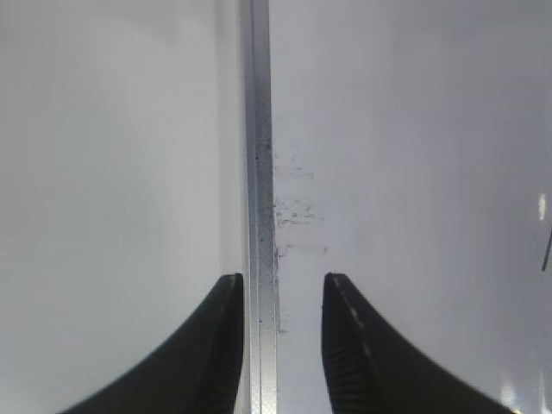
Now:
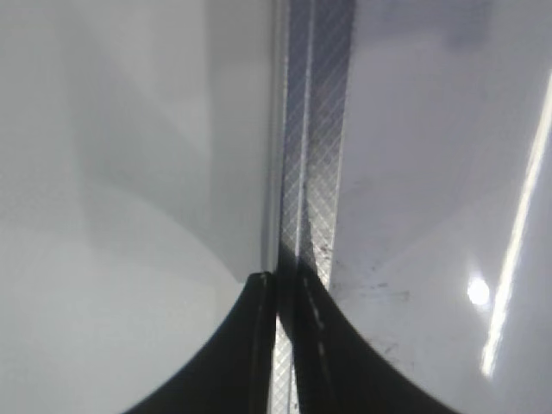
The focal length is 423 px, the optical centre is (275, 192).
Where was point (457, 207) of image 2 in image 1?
[334, 139]
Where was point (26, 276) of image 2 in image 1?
[127, 172]
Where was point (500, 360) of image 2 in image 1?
[385, 238]
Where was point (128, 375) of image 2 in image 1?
[171, 237]
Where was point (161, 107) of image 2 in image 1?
[191, 92]
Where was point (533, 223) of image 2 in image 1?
[378, 149]
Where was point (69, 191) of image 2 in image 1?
[150, 129]
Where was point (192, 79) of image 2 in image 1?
[204, 80]
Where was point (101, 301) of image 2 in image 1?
[160, 189]
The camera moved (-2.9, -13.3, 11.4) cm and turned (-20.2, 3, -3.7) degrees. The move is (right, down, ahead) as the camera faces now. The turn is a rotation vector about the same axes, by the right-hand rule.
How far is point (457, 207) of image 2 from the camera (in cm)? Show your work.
Same point in image 1: (334, 139)
Lens distortion: small
Corrected for the turn = (334, 139) rotated by (20.2, -3, 3.7) degrees = (326, -22)
Parallax in y = -22 − 207 = -229 px
Pixels from centre = -22 − 192 = -214 px
Depth = (focal length × move down − pixels from centre × move ahead) / parallax = (423 × (-13.3) − (-214) × 11.4) / (-229) = (-5625.9 − (-2439.6)) / (-229) = -3186.3 / (-229) = 13.9 cm
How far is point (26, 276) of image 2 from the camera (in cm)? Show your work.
Same point in image 1: (127, 172)
Lens distortion: small
Corrected for the turn = (127, 172) rotated by (20.2, -3, 3.7) degrees = (94, -1)
Parallax in y = -1 − 276 = -277 px
Pixels from centre = -1 − 192 = -193 px
Depth = (focal length × move down − pixels from centre × move ahead) / parallax = (423 × (-13.3) − (-193) × 11.4) / (-277) = (-5625.9 − (-2200.2)) / (-277) = -3425.7 / (-277) = 12.4 cm
